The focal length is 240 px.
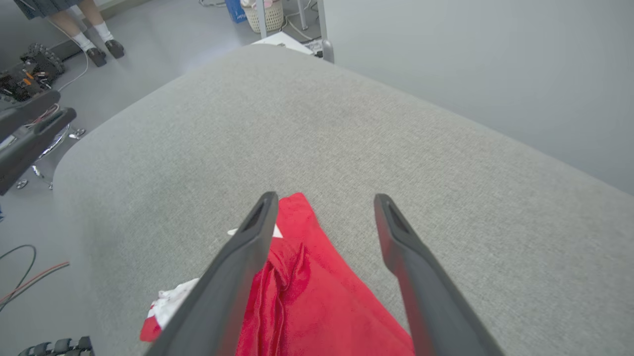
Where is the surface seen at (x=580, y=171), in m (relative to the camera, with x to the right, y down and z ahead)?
(0.304, -0.006, 0.264)

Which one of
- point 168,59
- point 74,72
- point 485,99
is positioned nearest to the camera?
point 485,99

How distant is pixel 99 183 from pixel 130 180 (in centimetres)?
6.1

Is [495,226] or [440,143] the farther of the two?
[440,143]

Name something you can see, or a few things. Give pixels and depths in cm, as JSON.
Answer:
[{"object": "red garment", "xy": [306, 287], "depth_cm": 18.8}]

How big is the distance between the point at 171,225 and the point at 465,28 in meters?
0.56

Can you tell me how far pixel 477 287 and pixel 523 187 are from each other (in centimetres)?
12.9

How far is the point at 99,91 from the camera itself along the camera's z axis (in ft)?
5.15

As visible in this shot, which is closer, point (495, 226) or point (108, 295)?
point (495, 226)

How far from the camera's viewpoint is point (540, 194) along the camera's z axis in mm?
244

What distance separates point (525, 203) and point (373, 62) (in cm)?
53.0

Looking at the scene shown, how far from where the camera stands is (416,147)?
0.971ft

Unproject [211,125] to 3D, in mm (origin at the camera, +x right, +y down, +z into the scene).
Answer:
(-160, -80, 376)

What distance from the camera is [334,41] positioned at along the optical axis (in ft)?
2.38

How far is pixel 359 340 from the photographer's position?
0.550ft

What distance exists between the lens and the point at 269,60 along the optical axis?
1.585 ft

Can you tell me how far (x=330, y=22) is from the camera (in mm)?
688

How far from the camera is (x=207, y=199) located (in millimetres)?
295
